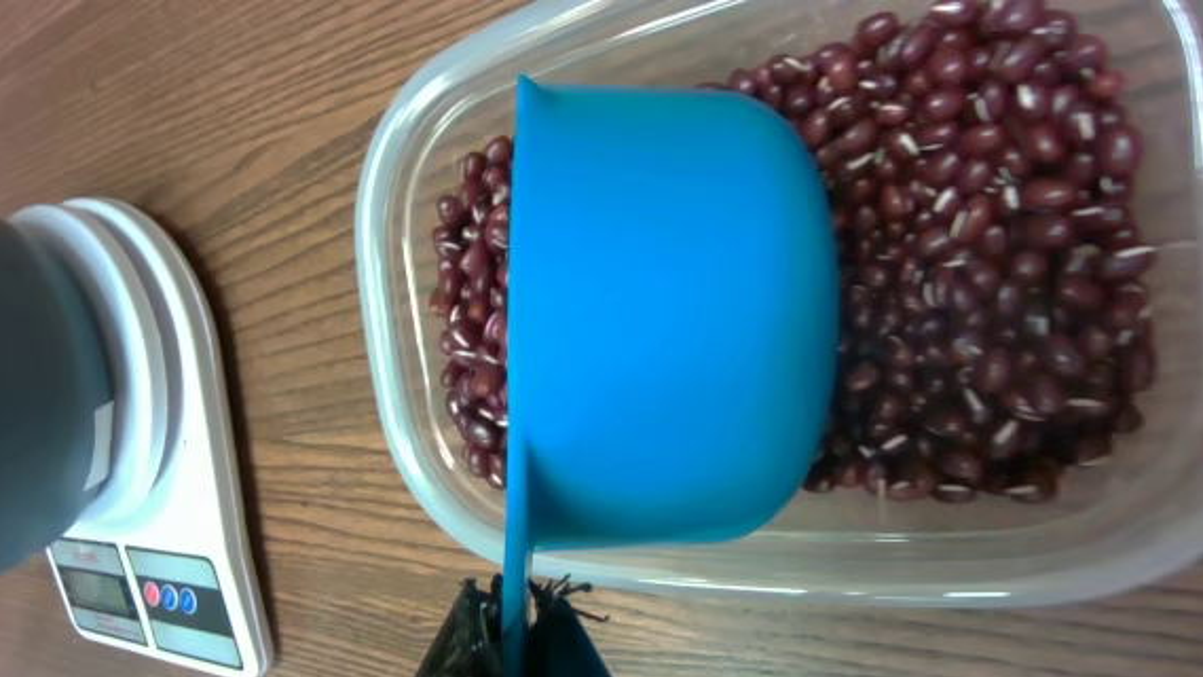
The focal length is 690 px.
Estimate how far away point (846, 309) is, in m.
0.141
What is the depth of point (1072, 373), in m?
0.114
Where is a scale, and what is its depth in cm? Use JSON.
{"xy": [149, 559], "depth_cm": 31.8}
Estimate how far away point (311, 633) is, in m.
0.300
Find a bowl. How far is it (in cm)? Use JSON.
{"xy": [848, 549], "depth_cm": 12.4}
